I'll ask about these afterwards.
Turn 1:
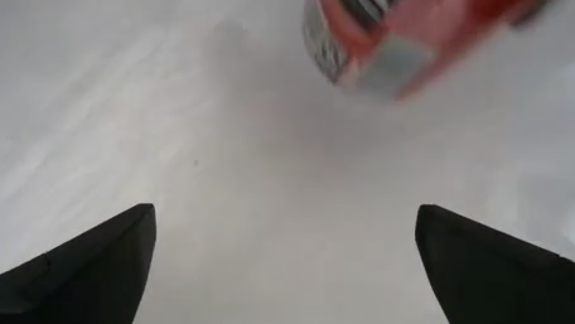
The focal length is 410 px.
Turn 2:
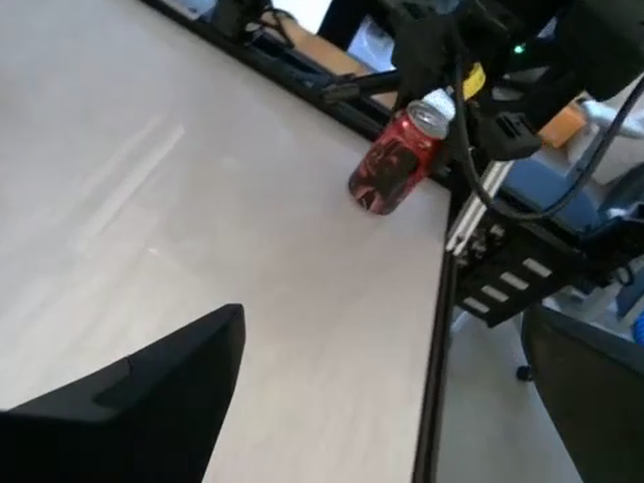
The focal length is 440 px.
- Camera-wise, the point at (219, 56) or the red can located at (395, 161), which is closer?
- the red can located at (395, 161)
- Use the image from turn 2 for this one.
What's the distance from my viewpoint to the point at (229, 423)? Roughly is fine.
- around 31 cm
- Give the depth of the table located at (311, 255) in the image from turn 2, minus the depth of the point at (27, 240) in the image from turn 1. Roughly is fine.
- 25 cm
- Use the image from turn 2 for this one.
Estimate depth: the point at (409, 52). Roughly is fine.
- around 38 cm
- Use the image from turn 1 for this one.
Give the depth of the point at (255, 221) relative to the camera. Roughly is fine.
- around 22 cm
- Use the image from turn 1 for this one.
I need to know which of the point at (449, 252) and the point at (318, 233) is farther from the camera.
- the point at (318, 233)
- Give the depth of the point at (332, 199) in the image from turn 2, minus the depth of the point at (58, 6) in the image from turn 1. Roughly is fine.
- 28 cm
